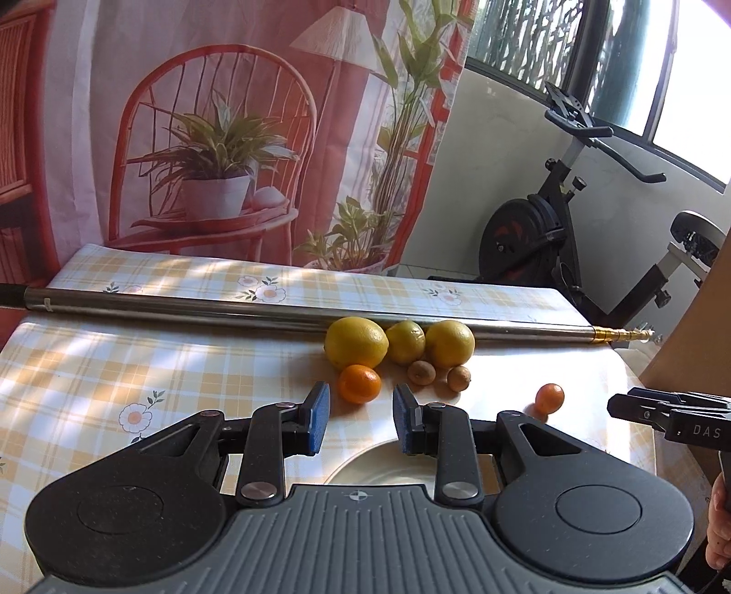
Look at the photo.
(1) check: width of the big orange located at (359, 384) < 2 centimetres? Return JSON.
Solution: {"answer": false}
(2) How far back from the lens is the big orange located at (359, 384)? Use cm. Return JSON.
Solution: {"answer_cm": 30.0}
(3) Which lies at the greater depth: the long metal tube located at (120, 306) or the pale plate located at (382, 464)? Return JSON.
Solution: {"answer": "long metal tube"}
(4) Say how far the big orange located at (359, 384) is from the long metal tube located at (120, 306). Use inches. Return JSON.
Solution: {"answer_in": 10.6}
